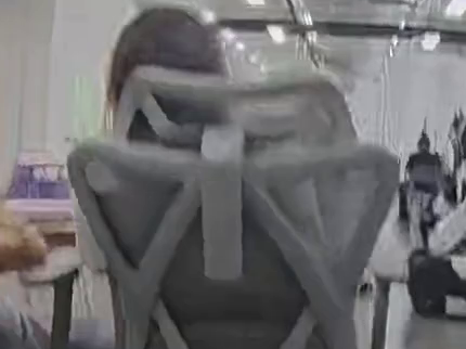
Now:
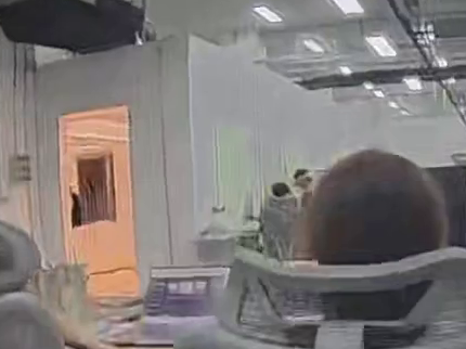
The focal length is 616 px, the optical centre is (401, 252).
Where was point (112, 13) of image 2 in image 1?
out of view
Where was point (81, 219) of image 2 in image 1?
out of view
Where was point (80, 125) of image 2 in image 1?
out of view
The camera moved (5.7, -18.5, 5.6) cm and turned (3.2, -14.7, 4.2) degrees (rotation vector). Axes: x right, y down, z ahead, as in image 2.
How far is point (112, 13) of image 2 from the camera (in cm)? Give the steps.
In image 1: out of view, so can't triangulate
Depth by eye ≈ 588.3 cm
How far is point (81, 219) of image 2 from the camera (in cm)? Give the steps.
In image 1: out of view, so can't triangulate
Depth by eye ≈ 662.7 cm
